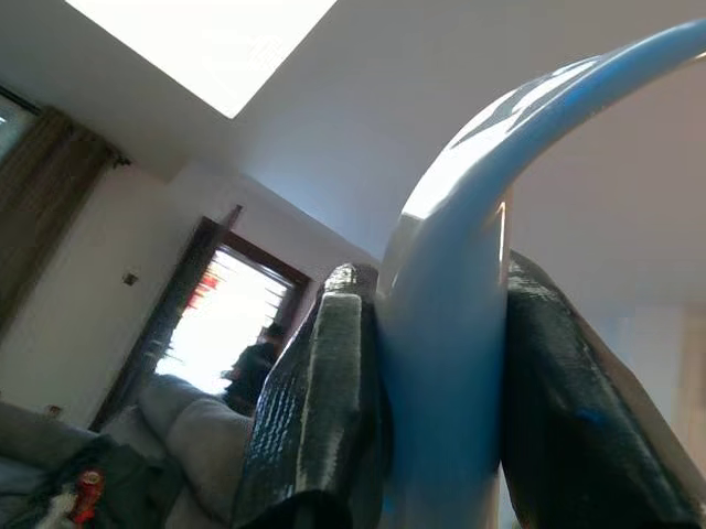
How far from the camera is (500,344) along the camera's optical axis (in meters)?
0.065

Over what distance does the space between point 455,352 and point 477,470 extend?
0.021 m

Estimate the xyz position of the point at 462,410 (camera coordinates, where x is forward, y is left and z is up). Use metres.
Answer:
(0.068, -0.017, -0.023)

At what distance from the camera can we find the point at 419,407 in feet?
0.225

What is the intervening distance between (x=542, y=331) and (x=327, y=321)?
0.098ft

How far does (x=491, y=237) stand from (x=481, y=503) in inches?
1.72

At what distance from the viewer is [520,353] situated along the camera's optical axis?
61 mm

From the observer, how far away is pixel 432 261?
6.3cm

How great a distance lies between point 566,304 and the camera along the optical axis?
0.222ft

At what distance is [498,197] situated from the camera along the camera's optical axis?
6.2 cm

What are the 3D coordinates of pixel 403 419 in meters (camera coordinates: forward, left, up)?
(0.070, -0.008, -0.025)

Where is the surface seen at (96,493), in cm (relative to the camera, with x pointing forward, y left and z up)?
(82.3, 47.4, -43.2)

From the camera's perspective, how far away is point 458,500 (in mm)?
72

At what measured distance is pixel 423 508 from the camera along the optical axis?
75 mm

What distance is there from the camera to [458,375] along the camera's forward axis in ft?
0.216
